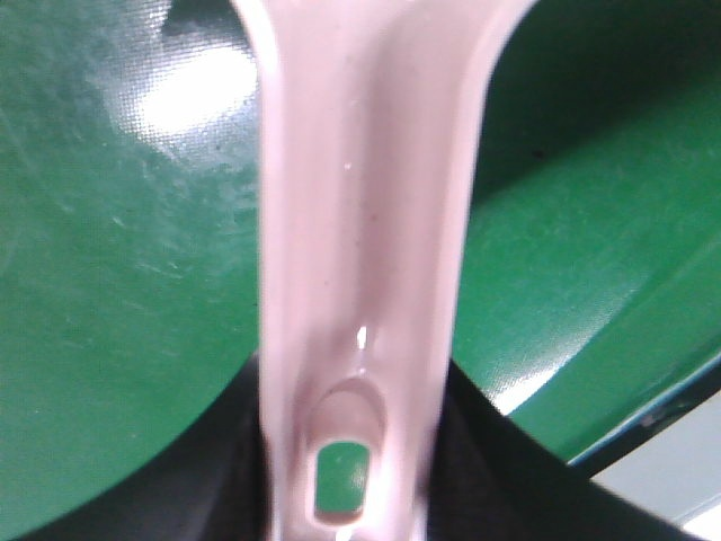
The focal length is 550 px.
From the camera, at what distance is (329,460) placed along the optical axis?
234 mm

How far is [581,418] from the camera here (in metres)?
0.225

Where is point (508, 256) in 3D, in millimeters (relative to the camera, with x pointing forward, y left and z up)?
(179, -53, -3)

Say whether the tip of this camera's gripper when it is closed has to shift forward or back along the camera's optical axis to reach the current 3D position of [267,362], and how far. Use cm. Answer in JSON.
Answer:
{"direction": "back", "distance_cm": 2.4}

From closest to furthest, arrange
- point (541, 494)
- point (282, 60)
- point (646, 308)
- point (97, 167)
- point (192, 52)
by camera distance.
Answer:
point (541, 494)
point (282, 60)
point (192, 52)
point (97, 167)
point (646, 308)

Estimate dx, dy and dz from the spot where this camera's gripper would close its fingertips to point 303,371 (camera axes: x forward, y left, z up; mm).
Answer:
(-20, 8, 7)

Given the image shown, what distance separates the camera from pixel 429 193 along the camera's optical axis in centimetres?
10.1

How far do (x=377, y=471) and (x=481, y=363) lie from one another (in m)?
0.144

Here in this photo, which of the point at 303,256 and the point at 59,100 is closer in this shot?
the point at 303,256

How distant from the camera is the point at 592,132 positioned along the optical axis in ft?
0.505

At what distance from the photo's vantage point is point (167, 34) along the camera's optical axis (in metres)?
0.138

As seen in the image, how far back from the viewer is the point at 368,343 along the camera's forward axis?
0.123m

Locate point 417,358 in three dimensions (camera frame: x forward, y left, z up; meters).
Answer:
(0.098, -0.013, -0.020)

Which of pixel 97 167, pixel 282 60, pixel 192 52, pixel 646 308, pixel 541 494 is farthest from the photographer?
pixel 646 308

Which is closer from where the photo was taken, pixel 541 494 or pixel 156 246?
pixel 541 494

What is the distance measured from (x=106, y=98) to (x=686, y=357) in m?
0.207

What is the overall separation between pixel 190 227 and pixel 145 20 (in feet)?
0.201

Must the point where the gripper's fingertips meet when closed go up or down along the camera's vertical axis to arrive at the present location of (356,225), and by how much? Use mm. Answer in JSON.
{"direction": "up", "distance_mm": 34}

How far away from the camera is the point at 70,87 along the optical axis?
148 millimetres

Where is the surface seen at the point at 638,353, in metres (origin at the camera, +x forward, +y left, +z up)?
(0.202, -0.106, -0.039)

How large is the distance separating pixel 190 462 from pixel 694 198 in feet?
0.521

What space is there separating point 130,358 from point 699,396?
0.208 meters

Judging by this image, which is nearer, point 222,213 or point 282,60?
point 282,60

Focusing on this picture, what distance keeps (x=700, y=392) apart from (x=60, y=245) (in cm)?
22.5

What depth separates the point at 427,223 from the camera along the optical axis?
4.05 inches

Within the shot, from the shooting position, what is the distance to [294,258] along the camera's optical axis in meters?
0.104

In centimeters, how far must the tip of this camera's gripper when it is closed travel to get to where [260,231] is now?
6.9
